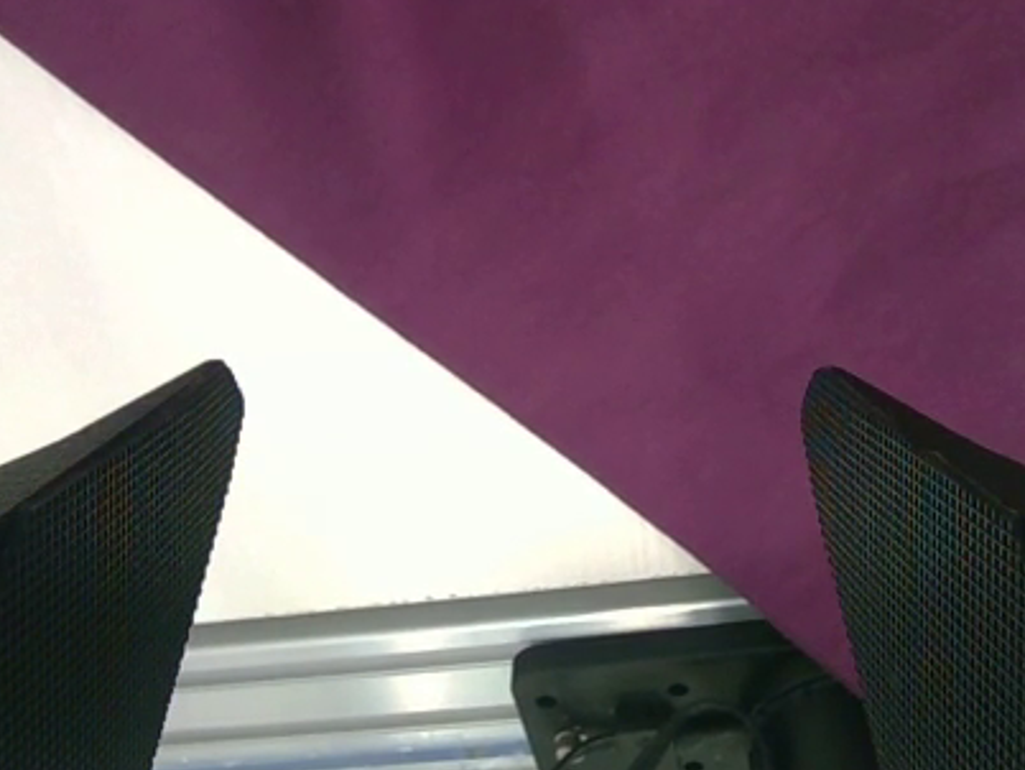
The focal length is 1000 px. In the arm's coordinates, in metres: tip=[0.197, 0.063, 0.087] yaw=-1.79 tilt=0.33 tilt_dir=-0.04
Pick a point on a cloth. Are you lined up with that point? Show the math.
Cloth: at (694, 39)
Where the gripper would land: (545, 161)
Error right in the image ≈ 0.030 m
Error up in the image ≈ 0.029 m
Image right, in the arm's axes = (cos(yaw), sin(yaw)) = (cos(-1.79), sin(-1.79)) = (-0.217, -0.976)
Image up, in the arm's axes = (-sin(yaw), cos(yaw)) = (0.976, -0.217)
Move = error right × image right + error up × image up = 0.030 × (-0.217, -0.976) + 0.029 × (0.976, -0.217) = (0.022, -0.036) m
New position = tip + move = (0.197, 0.063) + (0.022, -0.036) = (0.219, 0.027) m
Distance to move = √(0.022² + (-0.036)²) = 0.042 m
Lined up (within 0.02 m)? 0.042 ≥ 0.02, so no
